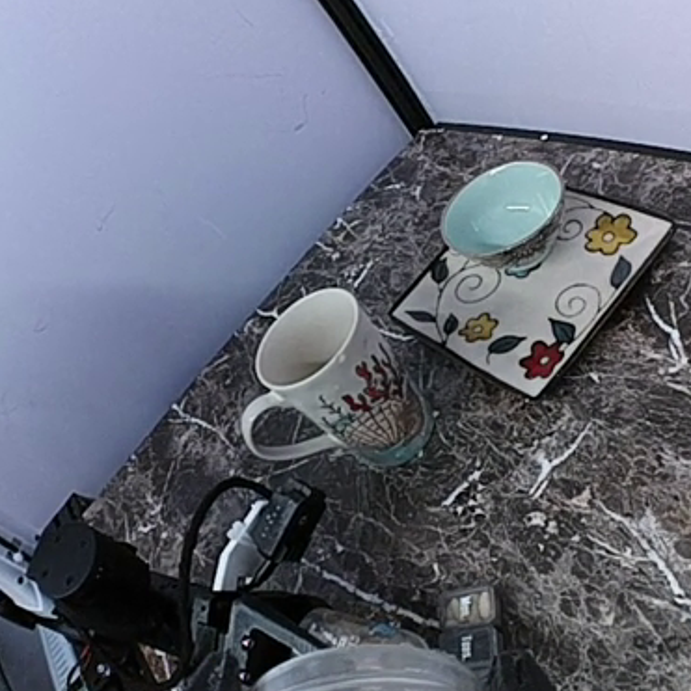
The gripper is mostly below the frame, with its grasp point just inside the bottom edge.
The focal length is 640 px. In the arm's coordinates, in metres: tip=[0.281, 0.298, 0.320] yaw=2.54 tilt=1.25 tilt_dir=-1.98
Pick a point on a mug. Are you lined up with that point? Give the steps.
Mug: pixel (352, 405)
Where the gripper would land if lowered vertically: (368, 682)
Error right in the picture ≈ -0.139 m
Error up in the picture ≈ 0.267 m
Picture right, in the arm's axes = (cos(yaw), sin(yaw)) = (cos(2.54), sin(2.54)) = (-0.824, 0.566)
Picture up, in the arm's axes = (-sin(yaw), cos(yaw)) = (-0.566, -0.824)
Move = error right · picture right + error up · picture up = -0.139 · (-0.824, 0.566) + 0.267 · (-0.566, -0.824) = (-0.037, -0.299) m
Target = tip + move = (0.281, 0.298) + (-0.037, -0.299) = (0.244, -0.001) m
Length of the move = √((-0.037)² + (-0.299)²) = 0.301 m
Lined up (within 0.02 m)? 0.301 ≥ 0.02, so no
